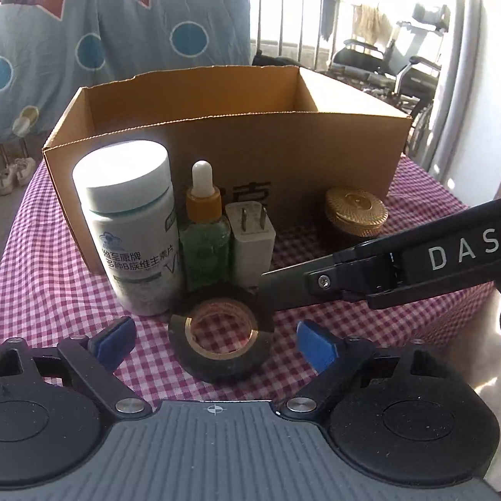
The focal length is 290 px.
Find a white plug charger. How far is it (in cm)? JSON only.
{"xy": [250, 225], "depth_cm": 18.1}
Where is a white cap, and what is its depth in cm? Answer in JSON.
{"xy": [122, 176], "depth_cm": 11.9}
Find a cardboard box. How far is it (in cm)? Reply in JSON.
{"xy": [283, 134], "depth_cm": 17.6}
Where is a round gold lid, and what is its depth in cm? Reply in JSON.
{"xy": [353, 211], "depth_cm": 19.8}
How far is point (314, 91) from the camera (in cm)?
31.6
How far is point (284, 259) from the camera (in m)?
0.219
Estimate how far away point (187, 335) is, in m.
0.162
